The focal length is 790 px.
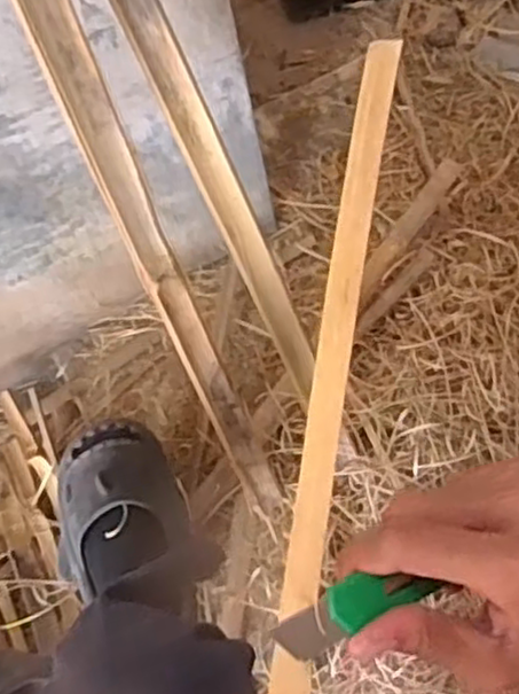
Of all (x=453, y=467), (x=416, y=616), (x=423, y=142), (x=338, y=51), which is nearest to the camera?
(x=416, y=616)

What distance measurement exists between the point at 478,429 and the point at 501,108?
1.719ft

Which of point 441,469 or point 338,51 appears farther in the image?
point 338,51

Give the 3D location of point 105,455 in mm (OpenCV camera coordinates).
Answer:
(-174, 124, 917)

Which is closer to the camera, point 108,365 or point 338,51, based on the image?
point 108,365

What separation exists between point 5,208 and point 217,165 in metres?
0.284

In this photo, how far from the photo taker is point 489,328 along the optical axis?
3.198ft

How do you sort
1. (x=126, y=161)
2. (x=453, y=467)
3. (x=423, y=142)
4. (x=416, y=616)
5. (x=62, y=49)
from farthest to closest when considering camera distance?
(x=423, y=142), (x=453, y=467), (x=126, y=161), (x=62, y=49), (x=416, y=616)

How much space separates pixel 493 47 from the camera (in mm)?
1212

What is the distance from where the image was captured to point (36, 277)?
97.5cm

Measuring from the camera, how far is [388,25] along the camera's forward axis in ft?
4.163

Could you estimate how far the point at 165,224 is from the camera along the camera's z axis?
3.293 ft

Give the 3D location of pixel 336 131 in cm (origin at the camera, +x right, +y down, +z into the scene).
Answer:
(11.7, -32.7, 118.4)

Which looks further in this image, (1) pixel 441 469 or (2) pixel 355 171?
(1) pixel 441 469

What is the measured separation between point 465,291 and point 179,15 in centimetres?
48.1

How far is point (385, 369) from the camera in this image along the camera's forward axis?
3.179ft

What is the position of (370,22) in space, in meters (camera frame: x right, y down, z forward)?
(0.185, -0.540, 1.292)

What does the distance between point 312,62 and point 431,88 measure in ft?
0.726

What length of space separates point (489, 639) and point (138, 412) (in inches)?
30.53

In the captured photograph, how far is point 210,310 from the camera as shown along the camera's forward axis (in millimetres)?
1093

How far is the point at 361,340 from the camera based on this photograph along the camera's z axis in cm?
98.2

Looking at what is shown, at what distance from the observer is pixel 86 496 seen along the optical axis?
34.97 inches

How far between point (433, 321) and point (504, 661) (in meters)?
0.702
